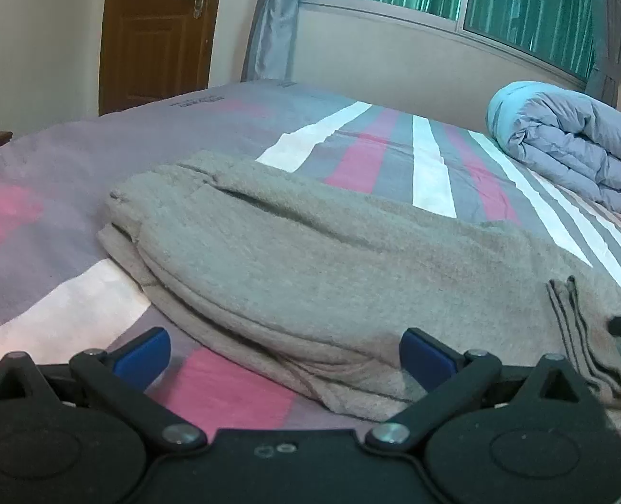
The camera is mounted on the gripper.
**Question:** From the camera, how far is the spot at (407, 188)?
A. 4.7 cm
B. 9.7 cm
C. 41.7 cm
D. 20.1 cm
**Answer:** C

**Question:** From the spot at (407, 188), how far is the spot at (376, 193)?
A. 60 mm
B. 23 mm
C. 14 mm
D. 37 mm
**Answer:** A

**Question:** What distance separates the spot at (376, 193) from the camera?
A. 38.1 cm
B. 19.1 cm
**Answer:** A

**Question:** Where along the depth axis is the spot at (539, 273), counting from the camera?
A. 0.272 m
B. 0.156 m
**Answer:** A

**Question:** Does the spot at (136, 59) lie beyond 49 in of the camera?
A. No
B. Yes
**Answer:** B

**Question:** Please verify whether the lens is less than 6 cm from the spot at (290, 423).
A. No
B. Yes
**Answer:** A

